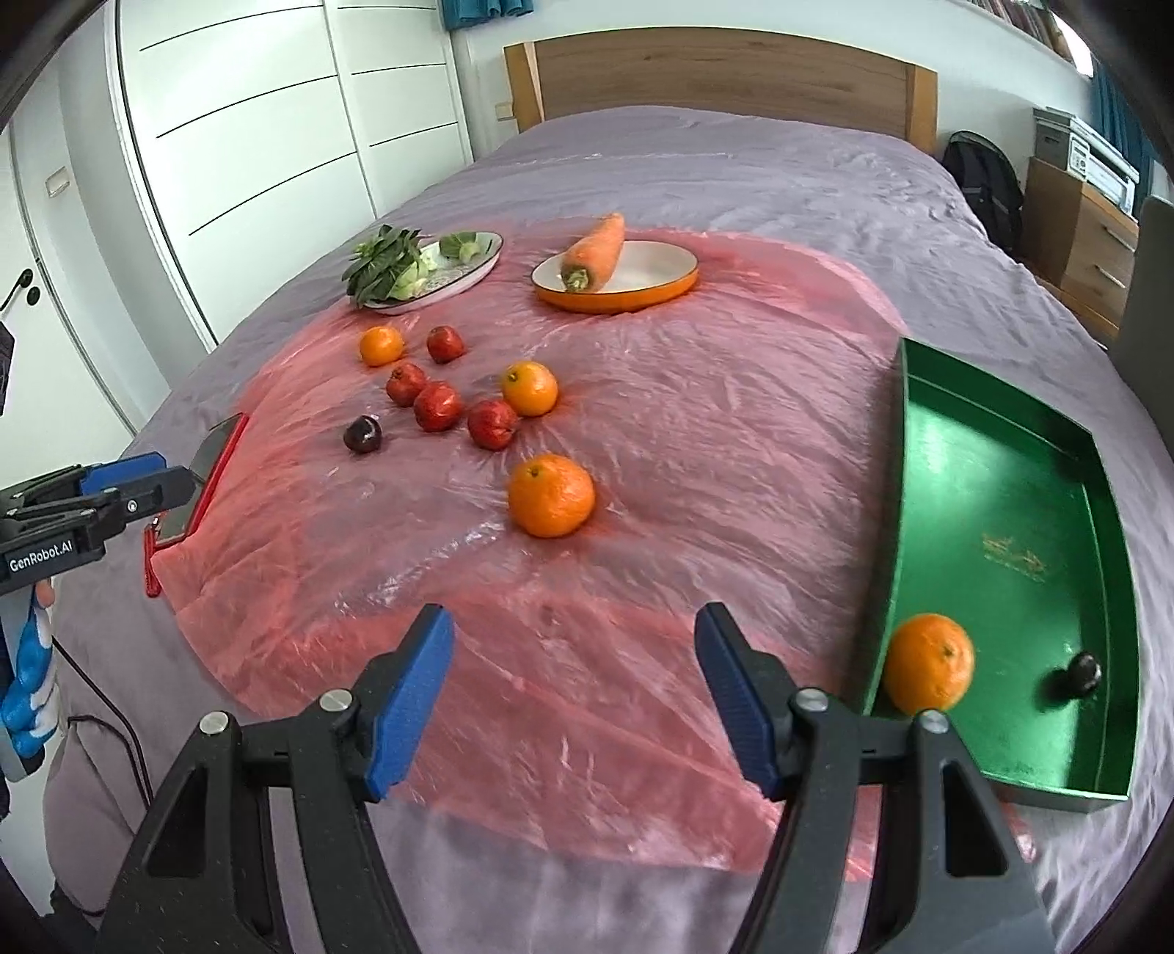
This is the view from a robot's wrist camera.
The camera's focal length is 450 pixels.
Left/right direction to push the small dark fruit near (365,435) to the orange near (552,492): right.
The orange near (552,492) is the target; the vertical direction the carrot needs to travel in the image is down.
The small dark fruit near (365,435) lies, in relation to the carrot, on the left side of it in the image.
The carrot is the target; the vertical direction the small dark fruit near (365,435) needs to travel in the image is up.
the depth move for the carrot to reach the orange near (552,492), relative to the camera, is closer
